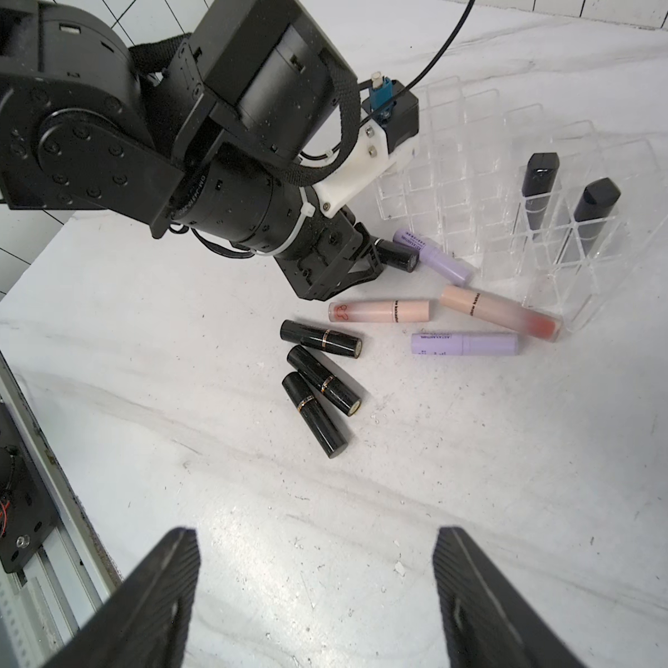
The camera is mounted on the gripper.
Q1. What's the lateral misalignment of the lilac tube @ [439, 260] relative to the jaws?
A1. Right: 11.0 cm

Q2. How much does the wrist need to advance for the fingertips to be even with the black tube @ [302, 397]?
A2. 21.1 cm

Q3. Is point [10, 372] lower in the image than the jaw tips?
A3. No

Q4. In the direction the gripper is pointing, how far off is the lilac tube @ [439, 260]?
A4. 26.8 cm

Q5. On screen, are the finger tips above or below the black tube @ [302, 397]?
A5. Below

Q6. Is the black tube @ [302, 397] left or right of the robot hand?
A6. Left

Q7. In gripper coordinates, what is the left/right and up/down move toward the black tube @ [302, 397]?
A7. Left: 1.3 cm, then down: 10.8 cm

